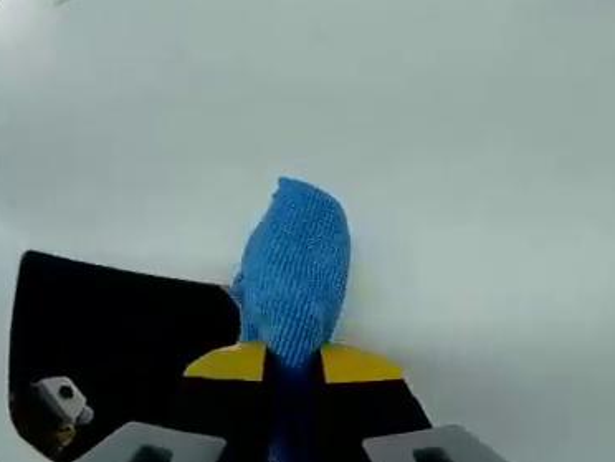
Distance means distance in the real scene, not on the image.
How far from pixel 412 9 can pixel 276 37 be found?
9.7 cm

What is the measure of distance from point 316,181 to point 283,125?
4.0cm

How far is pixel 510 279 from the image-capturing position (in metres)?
0.148

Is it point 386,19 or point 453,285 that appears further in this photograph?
point 386,19

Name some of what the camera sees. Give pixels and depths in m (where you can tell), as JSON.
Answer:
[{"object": "mirror", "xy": [114, 340]}, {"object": "blue cloth", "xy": [295, 274], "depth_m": 0.109}]

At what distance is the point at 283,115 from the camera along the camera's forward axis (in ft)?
0.626

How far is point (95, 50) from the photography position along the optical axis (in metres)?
0.250

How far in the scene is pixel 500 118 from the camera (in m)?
0.167

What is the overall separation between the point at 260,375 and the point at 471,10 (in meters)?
0.249

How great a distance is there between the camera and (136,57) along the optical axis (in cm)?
23.2

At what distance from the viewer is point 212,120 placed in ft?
0.656

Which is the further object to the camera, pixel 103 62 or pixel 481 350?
pixel 103 62

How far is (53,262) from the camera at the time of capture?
0.629 ft

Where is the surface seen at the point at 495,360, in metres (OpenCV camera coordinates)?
(0.089, 0.063, 0.141)

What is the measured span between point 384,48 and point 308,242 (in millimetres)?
147

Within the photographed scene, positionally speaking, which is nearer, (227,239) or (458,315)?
(458,315)

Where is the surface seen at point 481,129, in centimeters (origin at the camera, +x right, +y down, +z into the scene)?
(9.7, -5.2, 16.8)

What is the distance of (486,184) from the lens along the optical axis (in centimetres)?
16.1
